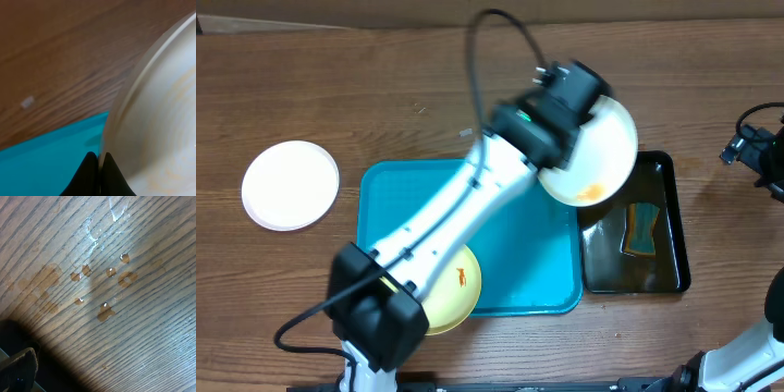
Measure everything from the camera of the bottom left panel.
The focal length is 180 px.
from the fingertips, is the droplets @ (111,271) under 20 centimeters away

yes

